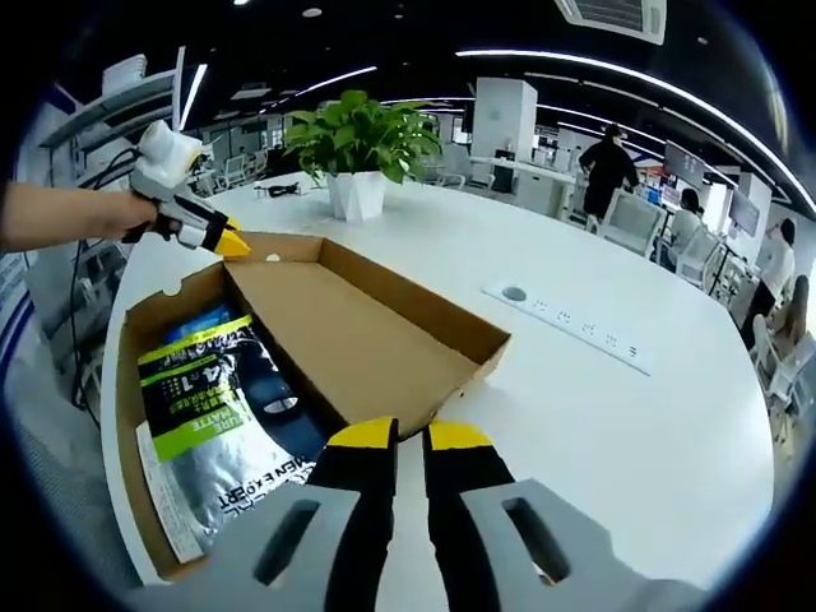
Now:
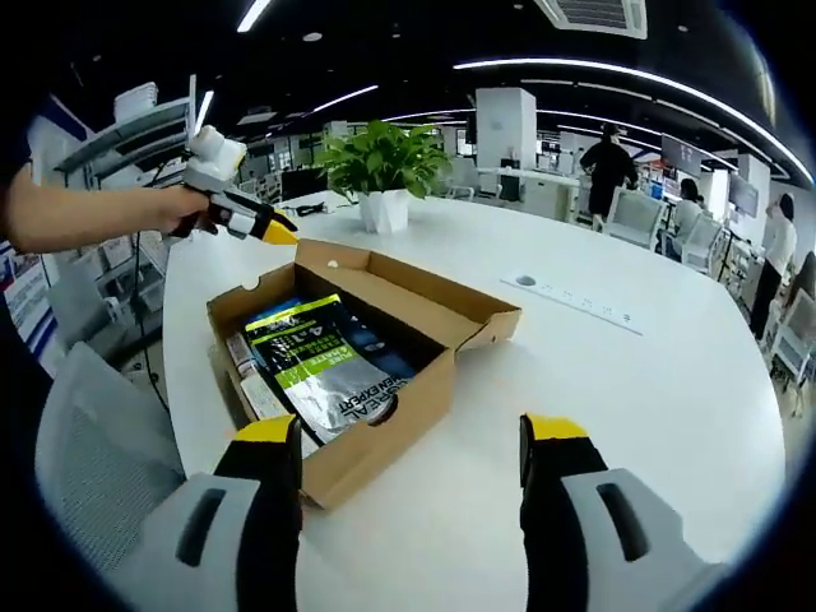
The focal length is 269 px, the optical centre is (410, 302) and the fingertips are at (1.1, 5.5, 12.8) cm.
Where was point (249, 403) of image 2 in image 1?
[141, 462]
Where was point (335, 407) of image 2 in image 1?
[214, 501]
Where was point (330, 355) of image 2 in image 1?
[218, 417]
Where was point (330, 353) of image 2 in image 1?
[219, 414]
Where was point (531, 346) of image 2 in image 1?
[512, 388]
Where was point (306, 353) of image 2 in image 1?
[190, 411]
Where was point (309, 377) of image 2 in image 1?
[188, 449]
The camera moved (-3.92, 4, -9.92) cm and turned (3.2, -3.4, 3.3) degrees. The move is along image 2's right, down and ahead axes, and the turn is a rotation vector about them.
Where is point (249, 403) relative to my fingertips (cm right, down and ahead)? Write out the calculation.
In image 1: (141, 462)
Lens distortion: too large to triangulate
Estimated depth ≈ 19.0 cm
Right of the camera ≈ -13.9 cm
Down from the camera ≈ 8.7 cm
From the fingertips = (right, down, depth) - fingertips = (-13.9, 8.7, 19.0) - (1.1, 5.5, 12.8) = (-15.0, 3.2, 6.2) cm
Between the fingers? no
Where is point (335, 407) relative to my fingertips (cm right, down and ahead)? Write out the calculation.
In image 1: (214, 501)
Lens distortion: too large to triangulate
Estimated depth ≈ 18.5 cm
Right of the camera ≈ -5.5 cm
Down from the camera ≈ 7.9 cm
From the fingertips = (right, down, depth) - fingertips = (-5.5, 7.9, 18.5) - (1.1, 5.5, 12.8) = (-6.6, 2.4, 5.7) cm
Between the fingers? no
